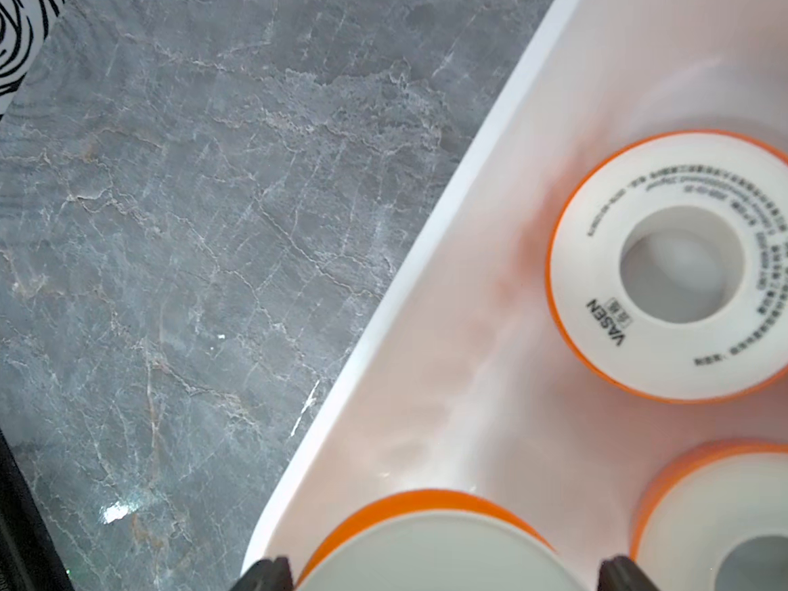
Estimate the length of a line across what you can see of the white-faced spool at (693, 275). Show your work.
Physical size ≈ 6.8 cm
Opposite edges: (693, 131), (693, 401)
Size in the image = 401 − 131 = 270 px
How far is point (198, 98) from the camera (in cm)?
24.9
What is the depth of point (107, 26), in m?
0.289
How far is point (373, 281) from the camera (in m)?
0.192
